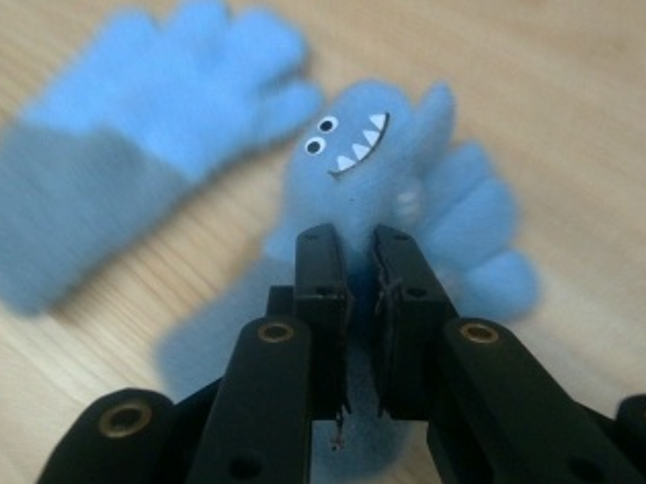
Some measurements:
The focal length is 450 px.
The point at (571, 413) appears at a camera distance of 55 mm.
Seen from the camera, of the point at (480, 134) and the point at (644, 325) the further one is the point at (480, 134).
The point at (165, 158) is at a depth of 137 mm.
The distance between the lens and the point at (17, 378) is 128 mm.
